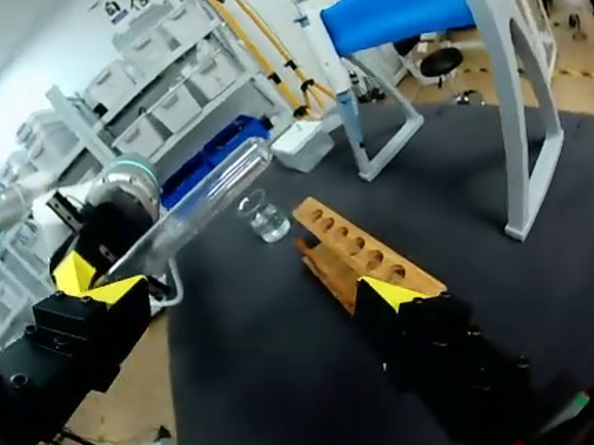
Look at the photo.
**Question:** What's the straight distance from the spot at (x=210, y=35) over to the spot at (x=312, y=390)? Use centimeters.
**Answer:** About 233.5 centimeters apart.

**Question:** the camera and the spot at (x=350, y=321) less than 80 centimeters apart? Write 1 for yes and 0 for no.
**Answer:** 1

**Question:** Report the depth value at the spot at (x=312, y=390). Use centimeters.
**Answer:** 28.3 centimeters.

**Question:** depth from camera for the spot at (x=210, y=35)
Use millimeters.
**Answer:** I'd estimate 1828 millimeters.

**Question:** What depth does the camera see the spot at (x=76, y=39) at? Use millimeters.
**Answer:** Maybe 1497 millimeters.

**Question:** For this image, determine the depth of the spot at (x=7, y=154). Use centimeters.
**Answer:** 154.6 centimeters.

